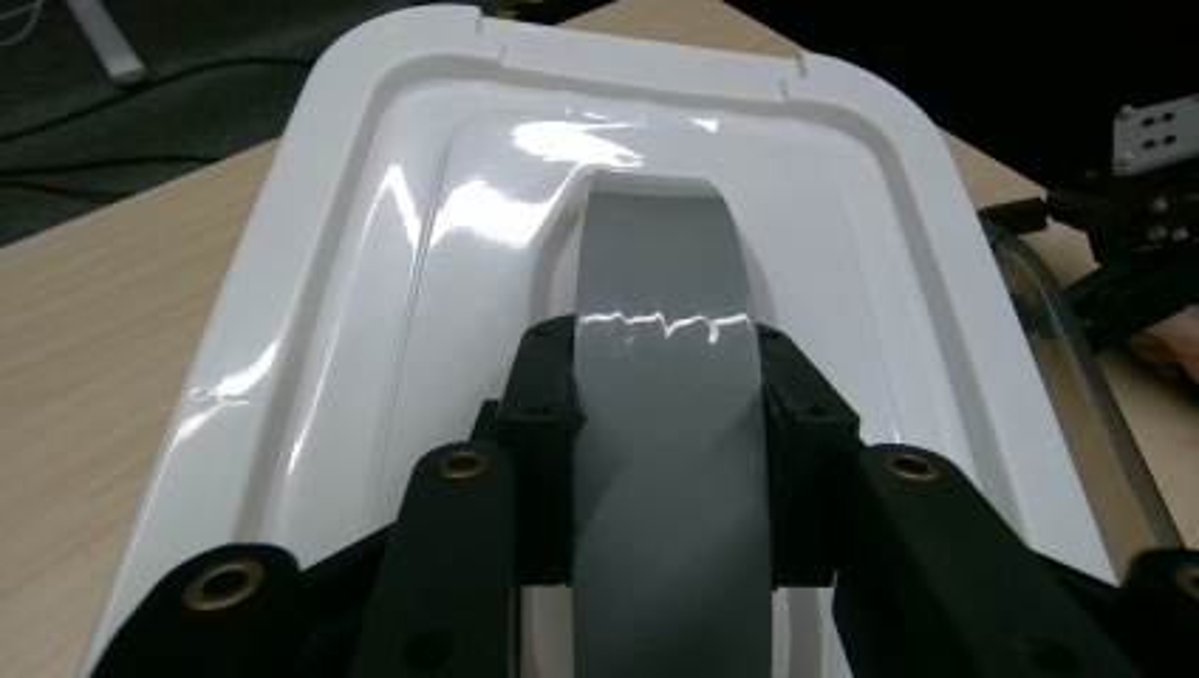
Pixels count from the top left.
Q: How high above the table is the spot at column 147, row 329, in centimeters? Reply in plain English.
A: Its height is 0.0 cm.
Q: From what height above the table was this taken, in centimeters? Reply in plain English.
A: It's 28.5 cm up.
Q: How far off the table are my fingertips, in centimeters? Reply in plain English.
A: The drop is 18.9 cm.
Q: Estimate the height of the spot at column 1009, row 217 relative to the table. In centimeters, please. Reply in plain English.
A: Its height is 2.5 cm.
